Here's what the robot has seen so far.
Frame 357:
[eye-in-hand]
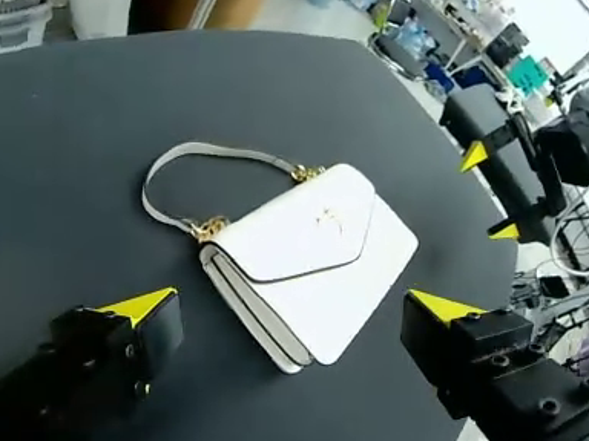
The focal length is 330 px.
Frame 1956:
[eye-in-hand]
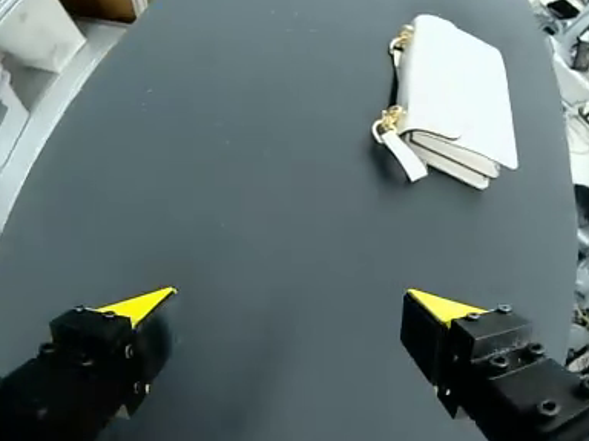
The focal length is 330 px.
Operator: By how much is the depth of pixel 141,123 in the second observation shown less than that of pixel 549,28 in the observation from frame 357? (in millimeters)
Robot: 2798 mm
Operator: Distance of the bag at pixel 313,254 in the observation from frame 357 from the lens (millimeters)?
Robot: Approximately 264 mm
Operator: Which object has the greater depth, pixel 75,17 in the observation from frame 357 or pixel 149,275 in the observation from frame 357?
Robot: Pixel 75,17 in the observation from frame 357
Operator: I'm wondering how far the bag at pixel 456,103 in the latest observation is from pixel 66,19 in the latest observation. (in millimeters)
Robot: Approximately 1308 mm
